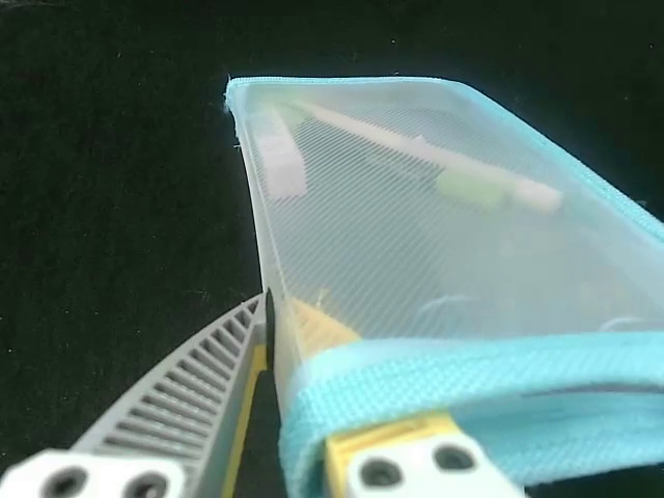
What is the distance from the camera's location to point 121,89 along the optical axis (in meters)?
0.310

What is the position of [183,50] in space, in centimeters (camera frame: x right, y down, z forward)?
(-9.3, -13.0, 32.1)

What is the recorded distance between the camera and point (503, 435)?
0.110m

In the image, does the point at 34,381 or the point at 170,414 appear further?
the point at 34,381

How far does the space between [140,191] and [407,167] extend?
0.533 ft

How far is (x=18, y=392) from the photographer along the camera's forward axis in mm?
258

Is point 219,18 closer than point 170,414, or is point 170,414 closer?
point 170,414

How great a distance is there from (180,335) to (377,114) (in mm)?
175

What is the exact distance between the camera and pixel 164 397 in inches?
3.58

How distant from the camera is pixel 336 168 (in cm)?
25.1

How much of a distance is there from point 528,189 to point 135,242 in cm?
22.5

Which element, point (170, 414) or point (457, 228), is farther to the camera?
point (457, 228)

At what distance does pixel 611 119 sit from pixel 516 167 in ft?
0.411

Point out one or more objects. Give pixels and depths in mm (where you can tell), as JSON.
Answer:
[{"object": "white block", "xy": [280, 162], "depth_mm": 249}, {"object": "pouch", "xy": [414, 259]}, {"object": "pen", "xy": [414, 144], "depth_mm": 270}]

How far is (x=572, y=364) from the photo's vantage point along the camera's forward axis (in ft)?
0.331

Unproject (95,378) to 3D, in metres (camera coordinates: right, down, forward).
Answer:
(-0.125, 0.075, 0.265)

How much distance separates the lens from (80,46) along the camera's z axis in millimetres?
315

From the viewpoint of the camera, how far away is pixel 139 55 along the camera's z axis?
12.50 inches
